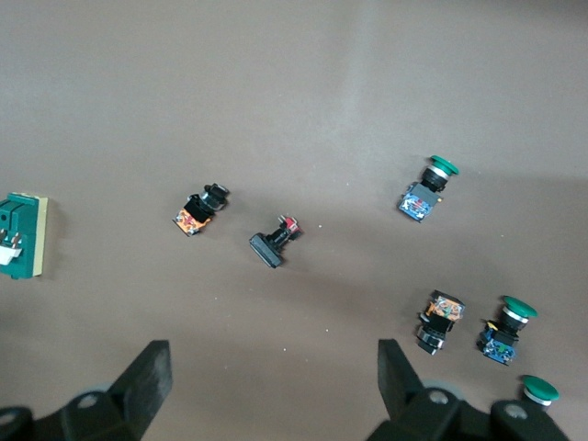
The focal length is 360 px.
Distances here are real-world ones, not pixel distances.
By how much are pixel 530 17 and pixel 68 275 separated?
708 millimetres

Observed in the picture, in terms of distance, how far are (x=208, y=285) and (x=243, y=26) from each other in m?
0.35

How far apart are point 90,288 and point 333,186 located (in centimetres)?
39.2

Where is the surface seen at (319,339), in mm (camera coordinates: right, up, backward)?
(32, -163, -493)

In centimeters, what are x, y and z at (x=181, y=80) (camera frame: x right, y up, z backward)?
(-15.5, 19.1, -47.6)

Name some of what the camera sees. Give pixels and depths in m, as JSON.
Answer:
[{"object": "load switch", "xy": [21, 236], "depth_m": 0.500}]

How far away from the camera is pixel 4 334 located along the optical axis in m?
0.56

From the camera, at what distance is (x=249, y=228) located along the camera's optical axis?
0.49 m

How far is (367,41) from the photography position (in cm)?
43.9

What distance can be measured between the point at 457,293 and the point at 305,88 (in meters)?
0.33

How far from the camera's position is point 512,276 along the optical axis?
0.45 metres

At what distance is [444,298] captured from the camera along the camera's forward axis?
441 mm

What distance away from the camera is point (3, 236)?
0.50 meters

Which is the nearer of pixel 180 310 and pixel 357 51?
pixel 357 51

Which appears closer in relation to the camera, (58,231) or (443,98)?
(443,98)

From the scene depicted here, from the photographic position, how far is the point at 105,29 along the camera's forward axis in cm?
48.2

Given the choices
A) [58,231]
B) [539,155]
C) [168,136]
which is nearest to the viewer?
[539,155]

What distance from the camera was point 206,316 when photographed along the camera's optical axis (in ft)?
1.68
